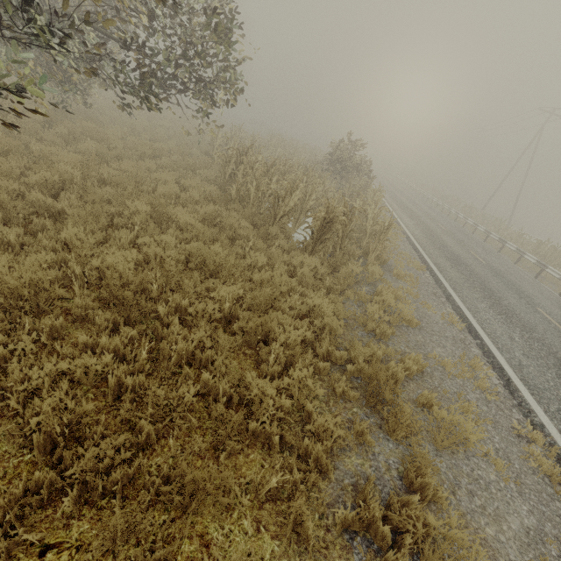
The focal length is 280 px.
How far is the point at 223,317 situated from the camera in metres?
4.70

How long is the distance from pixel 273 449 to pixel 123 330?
248 cm

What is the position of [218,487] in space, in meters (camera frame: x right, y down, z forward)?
(-0.61, 2.05, 2.78)

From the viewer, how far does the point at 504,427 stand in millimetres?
4551

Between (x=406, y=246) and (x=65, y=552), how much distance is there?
13185 millimetres

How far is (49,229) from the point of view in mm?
5273

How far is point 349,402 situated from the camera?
403 centimetres

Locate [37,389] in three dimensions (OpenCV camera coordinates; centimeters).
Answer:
(-247, 111, 285)

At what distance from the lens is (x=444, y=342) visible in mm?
6309

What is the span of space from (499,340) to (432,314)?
5.11 feet

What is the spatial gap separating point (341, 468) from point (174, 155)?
43.2ft

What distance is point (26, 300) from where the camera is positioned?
3699mm

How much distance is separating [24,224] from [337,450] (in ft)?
22.0

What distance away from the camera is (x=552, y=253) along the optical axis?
671 inches

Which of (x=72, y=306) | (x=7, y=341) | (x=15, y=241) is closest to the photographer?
(x=7, y=341)

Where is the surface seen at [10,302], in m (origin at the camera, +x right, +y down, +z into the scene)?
(-3.41, 0.28, 3.54)

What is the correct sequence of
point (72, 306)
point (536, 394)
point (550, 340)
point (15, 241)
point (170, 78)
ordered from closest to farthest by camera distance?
point (72, 306)
point (15, 241)
point (536, 394)
point (550, 340)
point (170, 78)

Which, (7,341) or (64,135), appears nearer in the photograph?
(7,341)

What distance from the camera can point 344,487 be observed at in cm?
303

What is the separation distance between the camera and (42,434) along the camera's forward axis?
2447 mm

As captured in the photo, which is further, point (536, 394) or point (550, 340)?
point (550, 340)

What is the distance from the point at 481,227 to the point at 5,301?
85.4 ft
